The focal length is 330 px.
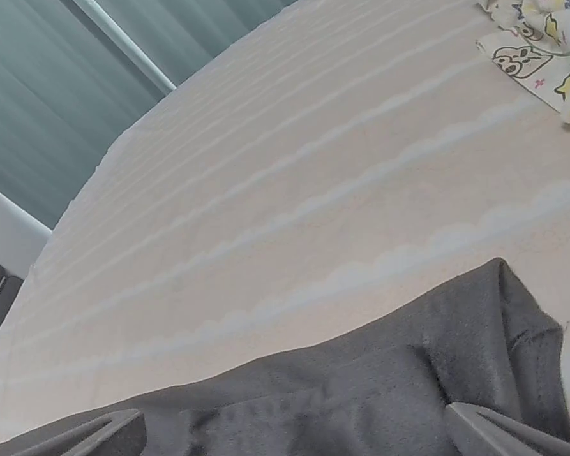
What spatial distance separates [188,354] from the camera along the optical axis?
21.6 cm

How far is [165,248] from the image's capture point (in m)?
0.344

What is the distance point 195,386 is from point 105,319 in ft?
0.742

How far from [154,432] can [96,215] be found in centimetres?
64.7

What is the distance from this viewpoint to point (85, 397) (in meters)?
0.263

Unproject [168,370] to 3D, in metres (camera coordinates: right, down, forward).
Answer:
(-0.084, 0.102, 0.218)

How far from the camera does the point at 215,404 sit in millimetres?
150

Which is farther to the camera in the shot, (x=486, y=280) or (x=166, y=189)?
(x=166, y=189)

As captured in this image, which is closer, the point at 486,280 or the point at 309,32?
the point at 486,280

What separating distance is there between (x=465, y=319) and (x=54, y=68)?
2.008m

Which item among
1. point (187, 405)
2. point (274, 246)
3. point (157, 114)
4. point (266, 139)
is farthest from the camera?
point (157, 114)

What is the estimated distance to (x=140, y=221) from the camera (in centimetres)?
45.1

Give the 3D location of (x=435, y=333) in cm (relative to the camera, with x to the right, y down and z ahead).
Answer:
(5.8, 4.0, 11.7)

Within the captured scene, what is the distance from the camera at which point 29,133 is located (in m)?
1.668

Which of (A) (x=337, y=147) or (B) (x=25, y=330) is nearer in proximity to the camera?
(A) (x=337, y=147)

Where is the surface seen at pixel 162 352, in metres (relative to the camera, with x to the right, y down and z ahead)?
(-0.095, 0.095, 0.236)

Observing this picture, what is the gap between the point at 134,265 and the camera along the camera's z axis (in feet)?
1.211

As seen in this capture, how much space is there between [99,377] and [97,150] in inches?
73.82

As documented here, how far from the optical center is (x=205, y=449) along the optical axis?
13.3 centimetres

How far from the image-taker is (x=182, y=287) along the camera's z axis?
27.5 centimetres

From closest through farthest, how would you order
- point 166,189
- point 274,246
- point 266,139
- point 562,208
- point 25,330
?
point 562,208 < point 274,246 < point 266,139 < point 166,189 < point 25,330

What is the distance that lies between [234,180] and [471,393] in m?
0.294

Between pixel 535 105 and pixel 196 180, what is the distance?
0.360 m
